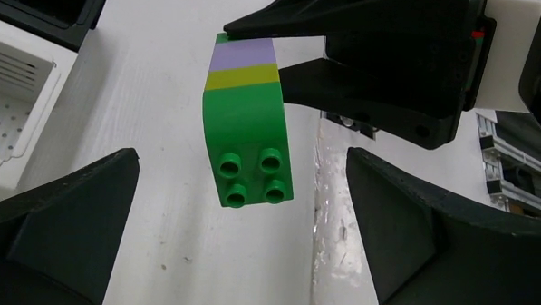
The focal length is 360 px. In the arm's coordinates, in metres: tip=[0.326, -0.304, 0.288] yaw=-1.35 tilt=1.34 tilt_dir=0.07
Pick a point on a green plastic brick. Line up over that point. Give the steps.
Green plastic brick: pixel (244, 118)
Spot straight below the gripper: (239, 155)
Offset right in the picture: about -0.007 m
Offset up in the picture: about 0.010 m
Picture right, in the arm's axes = (cos(yaw), sin(yaw)) = (cos(-1.35), sin(-1.35)) = (0.219, -0.976)
Picture up, in the arm's axes = (-sin(yaw), cos(yaw)) = (0.976, 0.219)
Move = offset right * picture right + offset up * picture up = -0.007 * (0.219, -0.976) + 0.010 * (0.976, 0.219) = (0.008, 0.009) m
Goal = tip + move = (0.326, -0.304) + (0.008, 0.009) = (0.334, -0.295) m
Length of the move = sqrt(0.008^2 + 0.009^2) = 0.012 m
Lined up before moving (within 0.02 m)? 0.012 < 0.02, so yes
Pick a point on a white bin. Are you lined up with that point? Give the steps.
White bin: pixel (14, 71)
Spot straight below the gripper: (239, 155)
Offset right in the picture: about -0.107 m
Offset up in the picture: about 0.101 m
Picture right, in the arm's axes = (cos(yaw), sin(yaw)) = (cos(-1.35), sin(-1.35)) = (0.219, -0.976)
Picture up, in the arm's axes = (-sin(yaw), cos(yaw)) = (0.976, 0.219)
Move = offset right * picture right + offset up * picture up = -0.107 * (0.219, -0.976) + 0.101 * (0.976, 0.219) = (0.075, 0.127) m
Goal = tip + move = (0.326, -0.304) + (0.075, 0.127) = (0.401, -0.177) m
Length of the move = sqrt(0.075^2 + 0.127^2) = 0.147 m
Lined up (within 0.02 m)? 0.147 >= 0.02, so no
